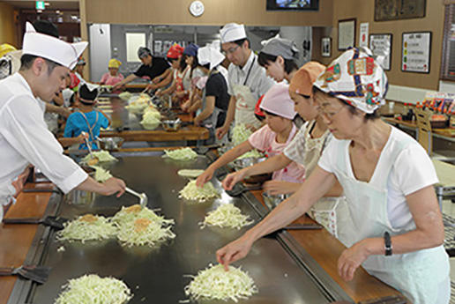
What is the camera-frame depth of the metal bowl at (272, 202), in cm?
220.7
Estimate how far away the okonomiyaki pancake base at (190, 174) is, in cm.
297.9
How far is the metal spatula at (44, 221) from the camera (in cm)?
208.2
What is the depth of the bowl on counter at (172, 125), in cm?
455.3
